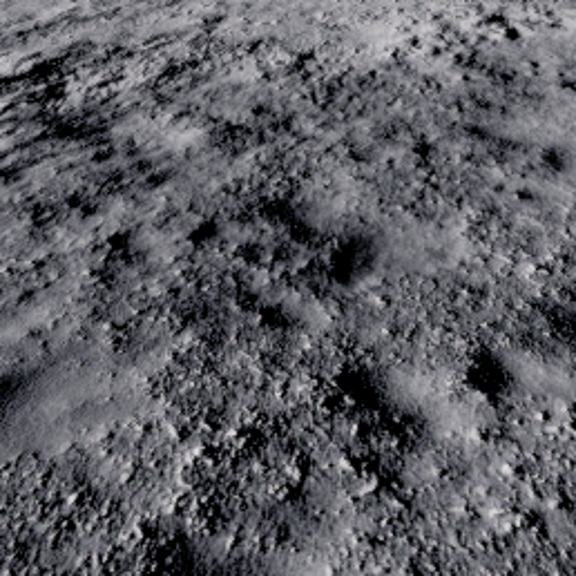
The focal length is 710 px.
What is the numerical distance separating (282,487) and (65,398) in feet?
6.70

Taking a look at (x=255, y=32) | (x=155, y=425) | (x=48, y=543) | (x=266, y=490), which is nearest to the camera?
(x=48, y=543)

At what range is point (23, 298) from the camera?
7498 mm

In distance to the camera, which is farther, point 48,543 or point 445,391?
point 445,391

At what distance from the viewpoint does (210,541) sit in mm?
4562

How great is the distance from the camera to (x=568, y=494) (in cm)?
479

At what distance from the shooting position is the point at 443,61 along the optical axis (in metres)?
15.7

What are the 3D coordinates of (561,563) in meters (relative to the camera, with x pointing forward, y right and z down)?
(4.34, 1.51, 1.49)

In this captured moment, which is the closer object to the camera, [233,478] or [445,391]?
[233,478]

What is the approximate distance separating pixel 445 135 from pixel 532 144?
138cm

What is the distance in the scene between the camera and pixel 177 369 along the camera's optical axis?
6.20 m

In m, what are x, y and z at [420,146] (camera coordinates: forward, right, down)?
(11.12, 2.07, -2.27)

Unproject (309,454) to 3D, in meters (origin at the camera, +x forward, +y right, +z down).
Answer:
(5.22, 0.13, 1.12)

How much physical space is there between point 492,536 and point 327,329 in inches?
101

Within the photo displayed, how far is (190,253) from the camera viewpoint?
8.28 metres

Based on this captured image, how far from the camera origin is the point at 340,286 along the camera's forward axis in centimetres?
740

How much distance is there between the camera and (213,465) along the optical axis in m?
5.15

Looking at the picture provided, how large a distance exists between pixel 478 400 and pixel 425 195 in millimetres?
4308

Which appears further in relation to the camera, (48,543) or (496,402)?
(496,402)

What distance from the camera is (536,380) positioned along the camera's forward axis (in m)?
5.86

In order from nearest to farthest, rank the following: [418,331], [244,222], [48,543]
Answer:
[48,543], [418,331], [244,222]

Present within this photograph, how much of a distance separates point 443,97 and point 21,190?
7.83 metres

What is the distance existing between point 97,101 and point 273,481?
12938 millimetres
